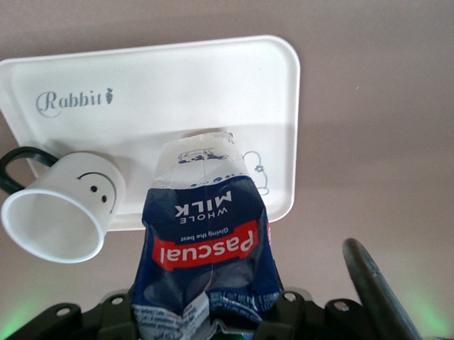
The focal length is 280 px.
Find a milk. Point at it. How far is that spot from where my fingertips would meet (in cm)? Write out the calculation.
Where the fingertips would meet: at (210, 270), depth ≈ 16.4 cm
Milk: at (205, 234), depth ≈ 13.3 cm
Forward = object depth − fingertip depth = 13.3 − 16.4 = -3.1 cm
Right of the fingertips ≈ 0.0 cm
Down from the fingertips ≈ -2.9 cm
Straight-line distance = √(forward² + right² + down²) = √((-3.1)² + 0.0² + (-2.9)²) = 4.2 cm
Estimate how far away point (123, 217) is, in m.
0.36
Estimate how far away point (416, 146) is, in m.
0.31
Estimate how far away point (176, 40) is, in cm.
25.8
